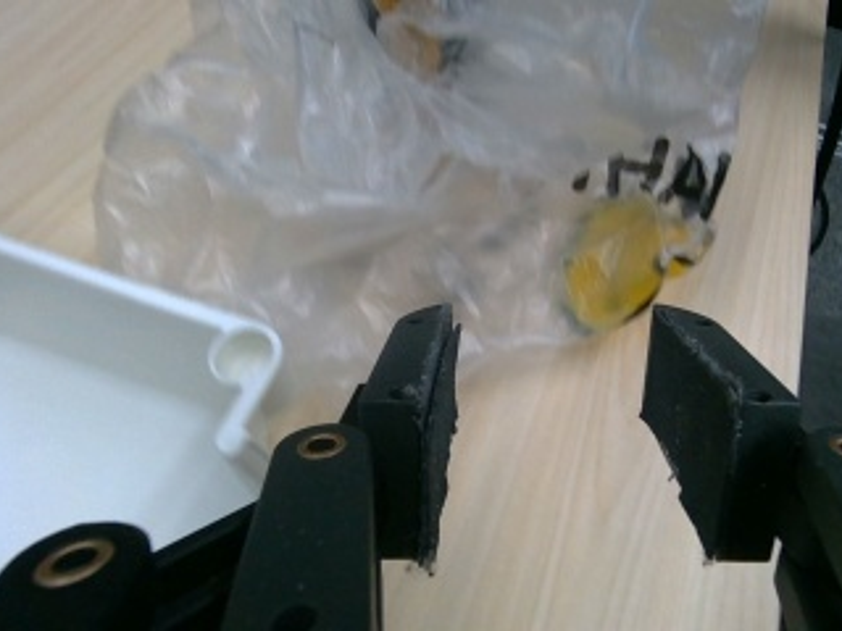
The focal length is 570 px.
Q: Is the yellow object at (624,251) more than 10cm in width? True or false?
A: false
